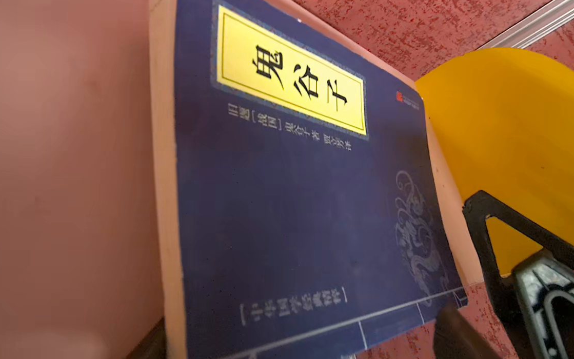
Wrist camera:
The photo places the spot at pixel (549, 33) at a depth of 21.7 in.
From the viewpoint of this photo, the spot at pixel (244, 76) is 5.0 in away.
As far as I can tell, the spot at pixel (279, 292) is 4.6 in from the camera.
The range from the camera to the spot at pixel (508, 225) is 8.7 in.
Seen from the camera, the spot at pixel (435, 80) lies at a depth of 14.0 in.
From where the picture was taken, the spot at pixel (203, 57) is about 4.5 in away.
